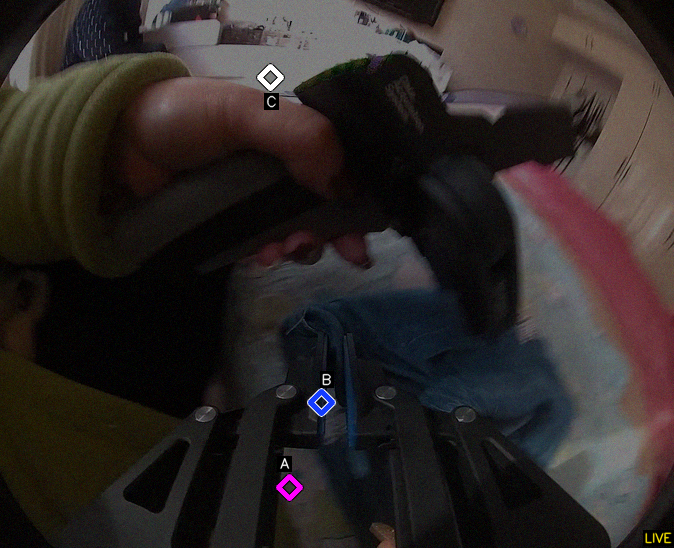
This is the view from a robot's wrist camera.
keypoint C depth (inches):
40.4
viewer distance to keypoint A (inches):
4.4
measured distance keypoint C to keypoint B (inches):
58.2
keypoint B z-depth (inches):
3.0
